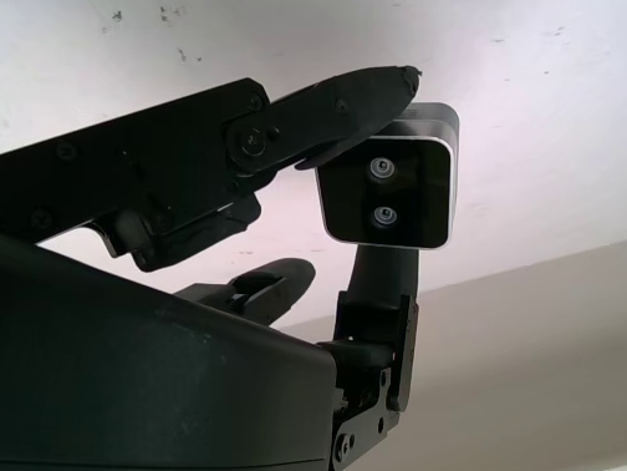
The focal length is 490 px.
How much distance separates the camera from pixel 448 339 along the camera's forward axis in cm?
88.0

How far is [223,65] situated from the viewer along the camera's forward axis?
0.240 metres

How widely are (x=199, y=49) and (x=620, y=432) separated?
901 millimetres

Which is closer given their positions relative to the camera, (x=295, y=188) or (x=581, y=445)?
(x=295, y=188)

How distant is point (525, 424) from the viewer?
83.9 centimetres

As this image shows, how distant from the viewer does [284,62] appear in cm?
24.7

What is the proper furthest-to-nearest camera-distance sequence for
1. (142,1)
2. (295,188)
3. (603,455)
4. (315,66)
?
1. (603,455)
2. (295,188)
3. (315,66)
4. (142,1)

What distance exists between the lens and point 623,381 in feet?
2.720

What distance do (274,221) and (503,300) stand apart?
22.12 inches

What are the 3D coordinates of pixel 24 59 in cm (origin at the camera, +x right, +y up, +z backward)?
(-12.9, 7.8, -21.2)

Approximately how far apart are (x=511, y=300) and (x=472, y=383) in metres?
0.162

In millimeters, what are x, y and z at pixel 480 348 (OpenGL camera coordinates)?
(296, -199, -875)

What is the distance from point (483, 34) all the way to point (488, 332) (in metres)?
0.710

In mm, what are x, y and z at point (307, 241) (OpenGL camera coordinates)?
(-5, -5, -441)

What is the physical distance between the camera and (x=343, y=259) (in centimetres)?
49.7

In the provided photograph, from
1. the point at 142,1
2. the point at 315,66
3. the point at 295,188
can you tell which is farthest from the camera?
the point at 295,188

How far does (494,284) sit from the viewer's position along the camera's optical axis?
2.389ft

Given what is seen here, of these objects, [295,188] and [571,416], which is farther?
[571,416]

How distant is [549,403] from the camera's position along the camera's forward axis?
842 mm

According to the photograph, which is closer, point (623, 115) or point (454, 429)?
point (623, 115)

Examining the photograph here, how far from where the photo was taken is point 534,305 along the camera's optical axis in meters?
0.862

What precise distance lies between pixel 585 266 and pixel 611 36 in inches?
26.02

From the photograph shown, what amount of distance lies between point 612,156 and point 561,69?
168 millimetres
